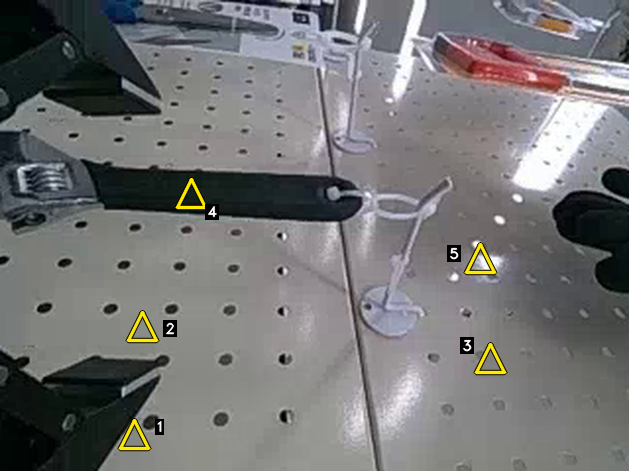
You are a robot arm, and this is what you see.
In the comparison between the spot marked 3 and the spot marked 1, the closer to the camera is the spot marked 1.
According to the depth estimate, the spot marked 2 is 21.8cm from the camera.
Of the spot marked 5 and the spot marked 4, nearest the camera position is the spot marked 4.
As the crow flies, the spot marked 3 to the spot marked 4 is 18.3cm.
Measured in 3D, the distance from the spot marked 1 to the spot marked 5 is 22.8cm.
